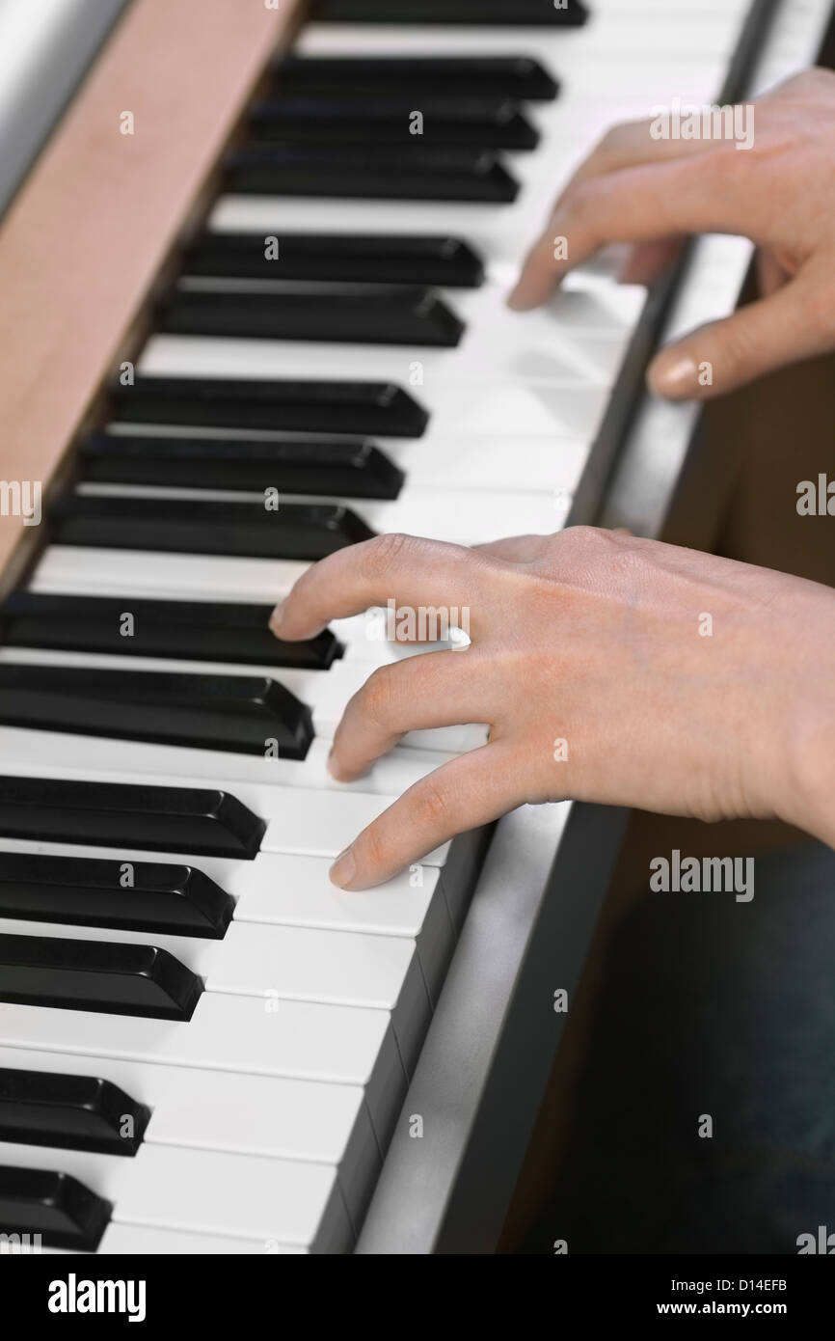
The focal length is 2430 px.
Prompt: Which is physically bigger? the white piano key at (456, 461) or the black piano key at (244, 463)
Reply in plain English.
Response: The white piano key is larger.

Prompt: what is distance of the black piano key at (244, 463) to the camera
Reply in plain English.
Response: That's 69 cm.

